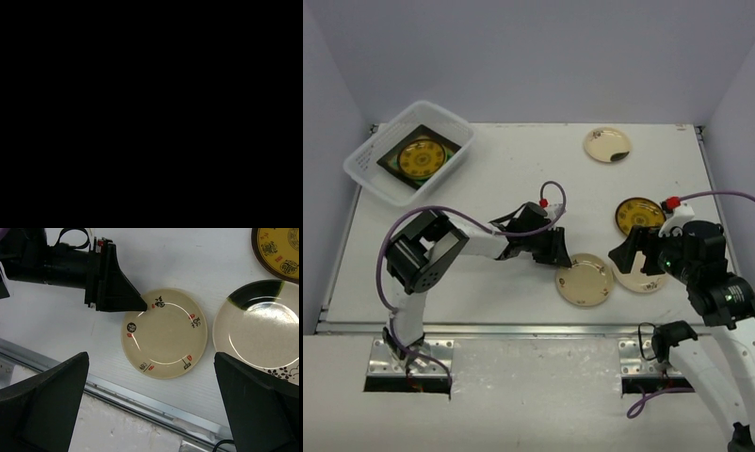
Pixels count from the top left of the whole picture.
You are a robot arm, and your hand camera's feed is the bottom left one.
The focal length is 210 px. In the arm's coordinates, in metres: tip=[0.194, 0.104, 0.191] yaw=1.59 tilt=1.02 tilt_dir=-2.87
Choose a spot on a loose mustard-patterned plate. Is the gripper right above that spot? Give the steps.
Loose mustard-patterned plate: pixel (296, 238)
Spot straight below the gripper: (199, 353)
Gap right in the image ≈ 0.143 m
Gap up in the image ≈ 0.163 m
Image right, in the arm's axes = (cos(yaw), sin(yaw)) = (cos(1.59), sin(1.59)) = (-0.019, 1.000)
Image up, in the arm's axes = (-sin(yaw), cos(yaw)) = (-1.000, -0.019)
Move = gap right × image right + gap up × image up = 0.143 × (-0.019, 1.000) + 0.163 × (-1.000, -0.019) = (-0.166, 0.140) m
Target = tip + move = (0.194, 0.104) + (-0.166, 0.140) = (0.028, 0.244) m
Length of the move = √((-0.166)² + 0.140²) = 0.217 m
Lined up (within 0.02 m)? 0.217 ≥ 0.02, so no
